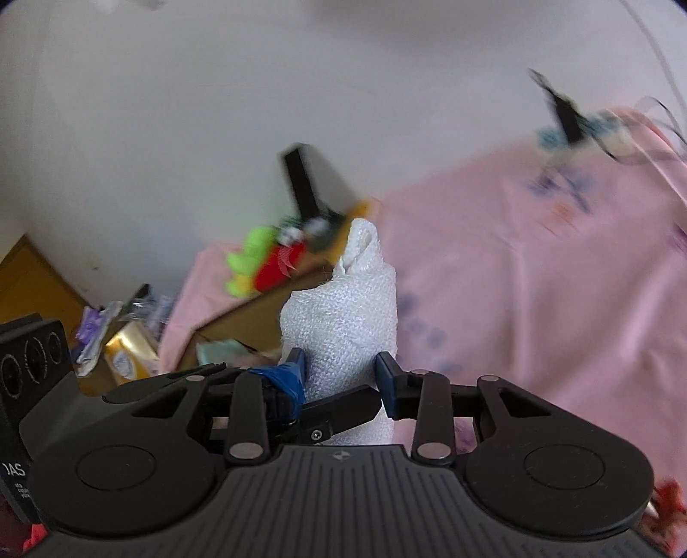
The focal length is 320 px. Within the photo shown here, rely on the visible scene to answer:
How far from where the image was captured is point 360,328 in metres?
0.14

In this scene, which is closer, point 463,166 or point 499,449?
point 499,449

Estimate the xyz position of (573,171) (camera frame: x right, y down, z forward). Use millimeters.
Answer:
(335, -159, 360)

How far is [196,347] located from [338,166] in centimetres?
46.1

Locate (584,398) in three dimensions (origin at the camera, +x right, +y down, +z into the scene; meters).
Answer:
(0.194, 0.096, 0.192)

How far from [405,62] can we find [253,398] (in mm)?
570

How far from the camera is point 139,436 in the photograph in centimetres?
5.1

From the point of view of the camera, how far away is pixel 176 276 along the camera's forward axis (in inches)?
46.57

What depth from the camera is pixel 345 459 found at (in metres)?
0.05

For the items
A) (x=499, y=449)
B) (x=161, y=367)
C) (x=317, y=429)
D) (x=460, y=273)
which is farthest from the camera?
(x=161, y=367)

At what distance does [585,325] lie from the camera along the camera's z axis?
0.760 ft

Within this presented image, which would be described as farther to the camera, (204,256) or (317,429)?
(204,256)

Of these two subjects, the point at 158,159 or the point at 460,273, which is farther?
the point at 158,159

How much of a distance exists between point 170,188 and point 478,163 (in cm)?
82.8

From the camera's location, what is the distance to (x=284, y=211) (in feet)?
2.58

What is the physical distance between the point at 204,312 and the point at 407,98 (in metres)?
0.73

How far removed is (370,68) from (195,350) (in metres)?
0.59

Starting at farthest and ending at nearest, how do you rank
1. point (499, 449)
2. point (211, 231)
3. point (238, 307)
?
point (211, 231), point (238, 307), point (499, 449)

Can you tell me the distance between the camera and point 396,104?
519 millimetres

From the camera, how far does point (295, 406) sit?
0.10 meters

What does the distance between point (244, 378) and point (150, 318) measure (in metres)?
1.06

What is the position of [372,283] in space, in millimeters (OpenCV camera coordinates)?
(13, 2, 144)

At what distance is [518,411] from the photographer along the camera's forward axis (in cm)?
7.0
